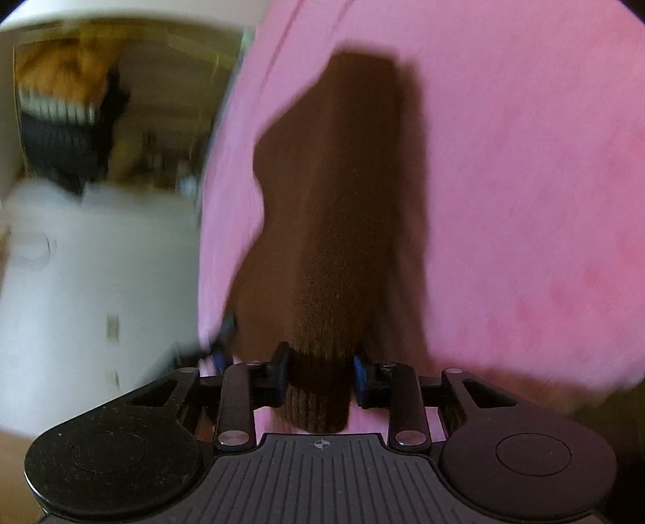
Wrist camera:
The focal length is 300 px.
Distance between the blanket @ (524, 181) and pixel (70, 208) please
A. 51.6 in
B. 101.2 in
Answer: B
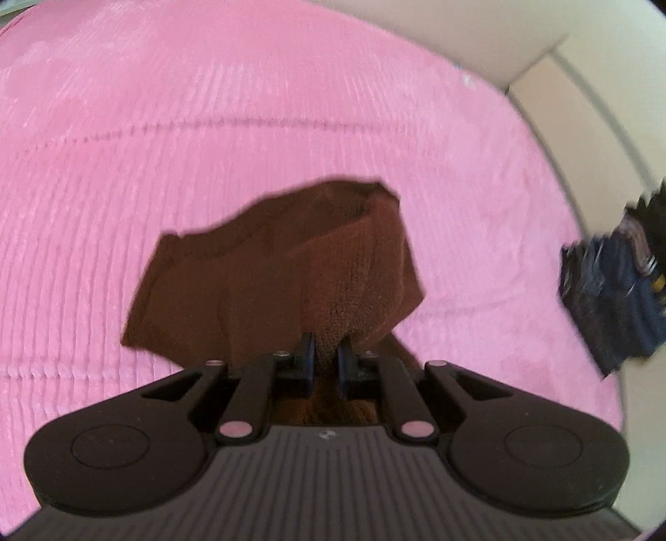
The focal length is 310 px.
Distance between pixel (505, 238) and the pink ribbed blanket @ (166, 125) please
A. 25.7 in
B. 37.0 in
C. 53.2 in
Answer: A
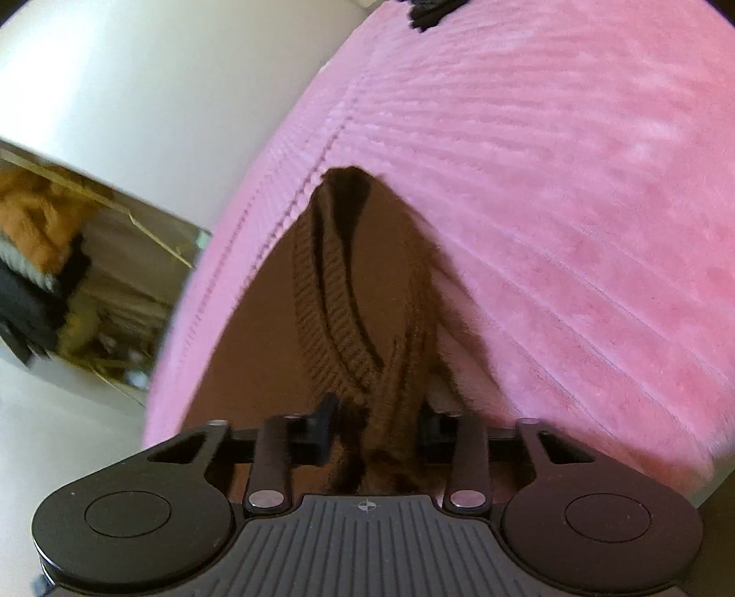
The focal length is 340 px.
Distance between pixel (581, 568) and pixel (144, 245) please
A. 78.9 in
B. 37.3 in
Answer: A
